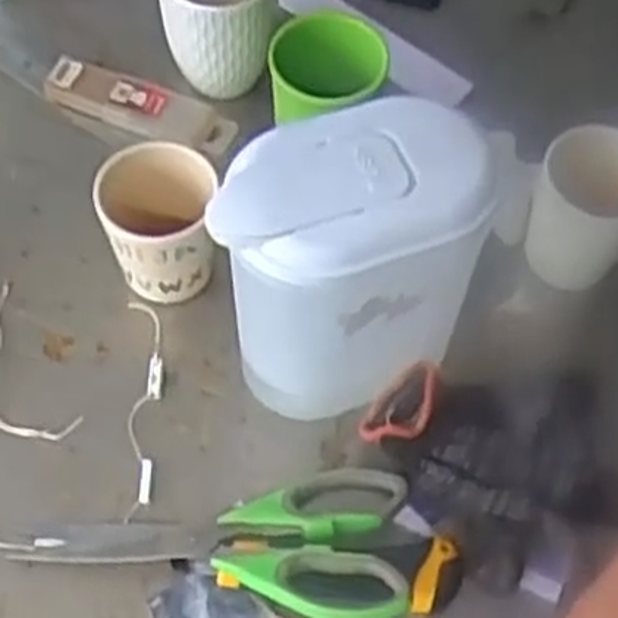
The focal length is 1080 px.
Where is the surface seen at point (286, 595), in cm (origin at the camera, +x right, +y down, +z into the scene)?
(-1.2, 15.1, 56.4)

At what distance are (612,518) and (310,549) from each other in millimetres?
175

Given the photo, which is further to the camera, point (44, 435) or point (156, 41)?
point (156, 41)

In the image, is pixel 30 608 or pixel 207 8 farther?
pixel 207 8

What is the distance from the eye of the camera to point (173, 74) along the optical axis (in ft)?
2.74

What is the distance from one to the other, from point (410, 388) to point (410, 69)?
275mm

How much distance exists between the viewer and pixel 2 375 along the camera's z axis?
2.191 feet

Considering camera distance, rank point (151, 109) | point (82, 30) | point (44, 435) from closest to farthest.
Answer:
point (44, 435), point (151, 109), point (82, 30)

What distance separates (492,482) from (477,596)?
0.218 ft

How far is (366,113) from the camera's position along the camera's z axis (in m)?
0.53

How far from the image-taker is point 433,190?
1.669 ft

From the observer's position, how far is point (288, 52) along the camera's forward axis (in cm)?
65.7

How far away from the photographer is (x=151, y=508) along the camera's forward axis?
0.63 m

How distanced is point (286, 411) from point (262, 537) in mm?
85

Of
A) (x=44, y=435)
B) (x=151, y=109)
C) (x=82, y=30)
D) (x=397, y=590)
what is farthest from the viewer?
(x=82, y=30)

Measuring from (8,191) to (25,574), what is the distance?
270 millimetres

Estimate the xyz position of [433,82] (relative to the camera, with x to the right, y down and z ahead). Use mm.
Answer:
(91, -165, 795)

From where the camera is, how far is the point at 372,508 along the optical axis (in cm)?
61.9

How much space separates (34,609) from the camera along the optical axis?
0.59 meters

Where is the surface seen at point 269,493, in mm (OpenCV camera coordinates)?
(-23, 108, 622)

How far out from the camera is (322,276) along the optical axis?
508 millimetres

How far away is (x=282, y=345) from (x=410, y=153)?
0.12 m
